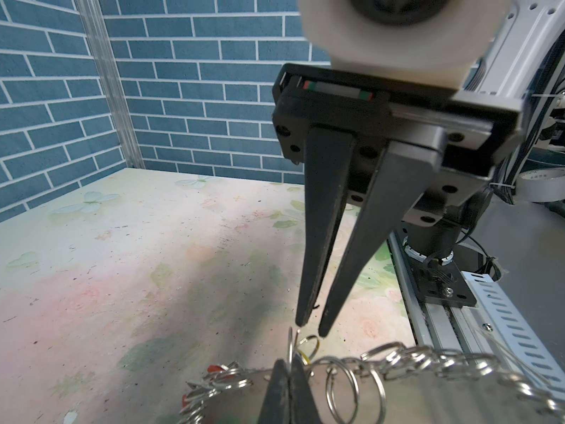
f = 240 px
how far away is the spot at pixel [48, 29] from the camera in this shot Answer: 549 millimeters
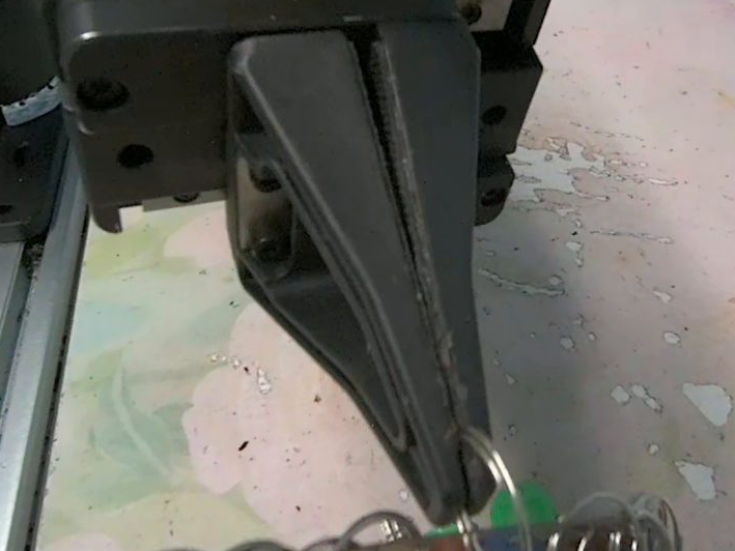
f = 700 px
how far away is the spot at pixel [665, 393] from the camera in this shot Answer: 278 millimeters
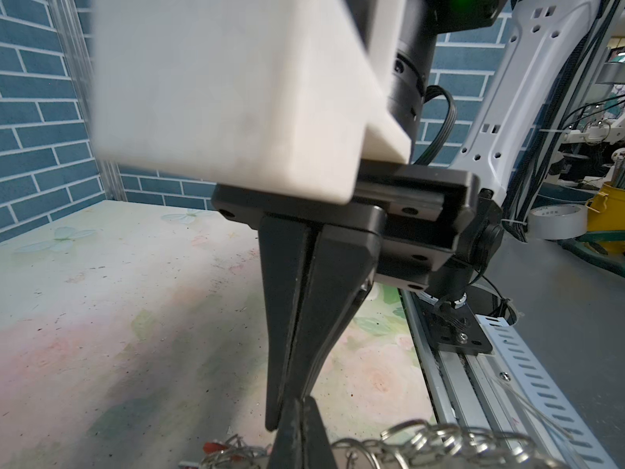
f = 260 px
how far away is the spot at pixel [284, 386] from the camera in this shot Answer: 86 millimeters
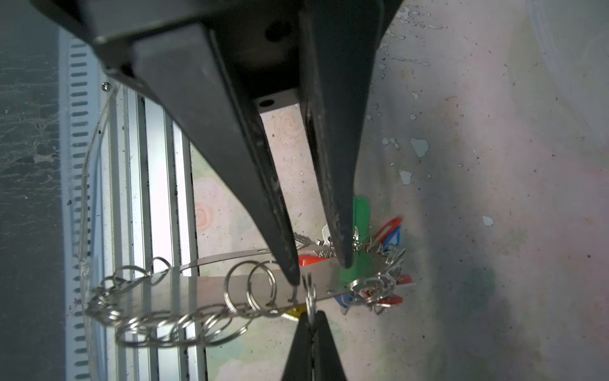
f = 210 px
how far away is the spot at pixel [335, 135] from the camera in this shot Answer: 62 millimeters
